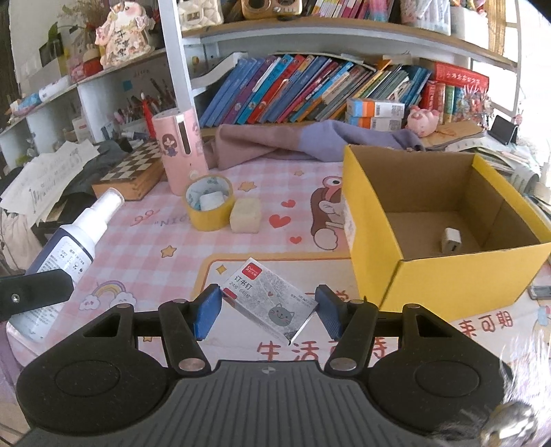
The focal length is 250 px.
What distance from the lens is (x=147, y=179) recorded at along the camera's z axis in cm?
51.3

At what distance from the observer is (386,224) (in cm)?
19.7

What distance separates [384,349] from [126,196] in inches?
21.20

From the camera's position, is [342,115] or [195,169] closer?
[195,169]

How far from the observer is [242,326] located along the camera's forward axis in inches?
10.53

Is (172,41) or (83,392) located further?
(172,41)

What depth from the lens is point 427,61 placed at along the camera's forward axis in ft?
1.73

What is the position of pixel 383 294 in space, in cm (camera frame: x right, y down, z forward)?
(9.9, 5.5, 19.7)

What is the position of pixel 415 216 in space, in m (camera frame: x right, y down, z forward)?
(0.249, -0.021, 0.377)

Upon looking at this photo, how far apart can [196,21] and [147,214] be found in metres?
0.46

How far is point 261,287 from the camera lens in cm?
14.0

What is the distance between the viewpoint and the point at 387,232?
194 millimetres

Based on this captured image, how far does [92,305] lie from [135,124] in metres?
0.69

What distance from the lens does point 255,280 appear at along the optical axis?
143 mm

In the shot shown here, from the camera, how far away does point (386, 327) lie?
83mm

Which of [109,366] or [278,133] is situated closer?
[109,366]

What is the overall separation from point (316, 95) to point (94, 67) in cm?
68.6
